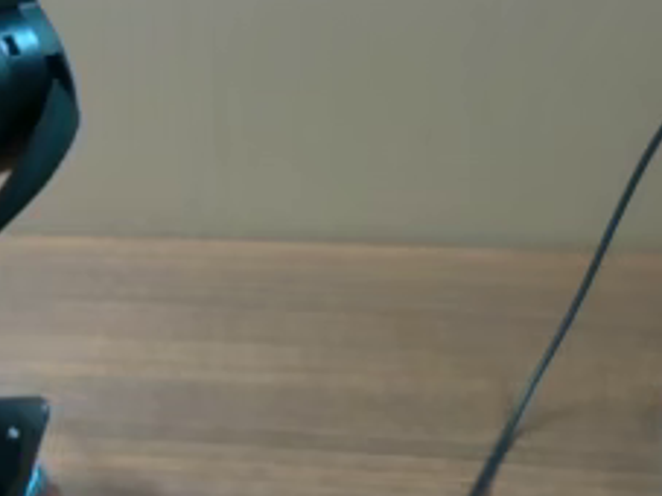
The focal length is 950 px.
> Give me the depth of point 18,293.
About 616 mm.
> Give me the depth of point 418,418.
About 455 mm.
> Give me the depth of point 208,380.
About 502 mm.
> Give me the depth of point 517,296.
About 568 mm.
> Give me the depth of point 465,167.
About 632 mm.
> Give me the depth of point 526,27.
About 588 mm.
